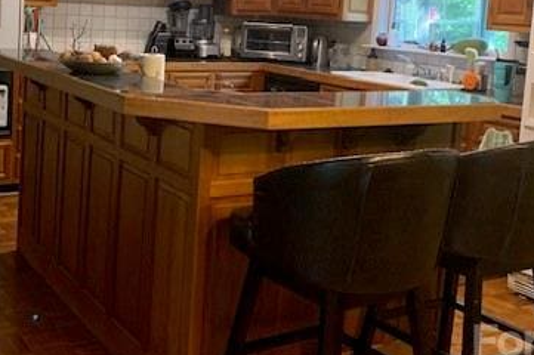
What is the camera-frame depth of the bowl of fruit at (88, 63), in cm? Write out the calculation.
Opposite edges: (63, 65), (122, 60)
Real span across the view ~ 22.5 cm
Span in pixels = sqrt((122 - 63)**2 + (65 - 60)**2) = 59 px
Focal length ~ 720 px
Depth = focal length * real span / span in pixels = 720 * 22.5 / 59 = 274.6 cm
